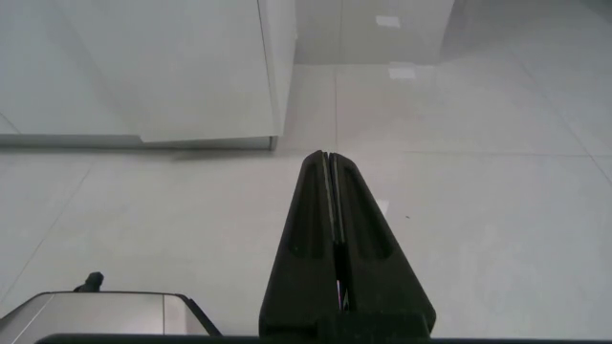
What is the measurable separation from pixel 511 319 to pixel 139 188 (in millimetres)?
995

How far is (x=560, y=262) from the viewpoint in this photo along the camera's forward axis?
2.413ft

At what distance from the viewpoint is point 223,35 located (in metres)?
0.688

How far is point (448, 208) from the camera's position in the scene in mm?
842

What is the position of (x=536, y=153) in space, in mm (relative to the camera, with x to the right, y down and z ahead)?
(699, -62, 953)

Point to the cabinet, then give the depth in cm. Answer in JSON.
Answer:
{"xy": [143, 66], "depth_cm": 75.5}

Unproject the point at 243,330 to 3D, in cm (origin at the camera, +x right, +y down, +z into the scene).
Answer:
(-13.2, 32.7, 65.6)

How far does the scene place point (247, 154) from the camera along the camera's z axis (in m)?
0.994

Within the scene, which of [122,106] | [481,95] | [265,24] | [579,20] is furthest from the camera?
[579,20]

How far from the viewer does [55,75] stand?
77.8 centimetres

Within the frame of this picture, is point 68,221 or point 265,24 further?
point 68,221

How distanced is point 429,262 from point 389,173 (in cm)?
28.1

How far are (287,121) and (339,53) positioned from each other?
0.480 meters

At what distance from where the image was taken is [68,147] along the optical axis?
1054 millimetres

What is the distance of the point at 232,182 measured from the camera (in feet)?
3.035

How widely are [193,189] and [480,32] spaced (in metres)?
1.392

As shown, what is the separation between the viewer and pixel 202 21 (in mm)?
664

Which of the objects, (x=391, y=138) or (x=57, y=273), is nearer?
(x=57, y=273)
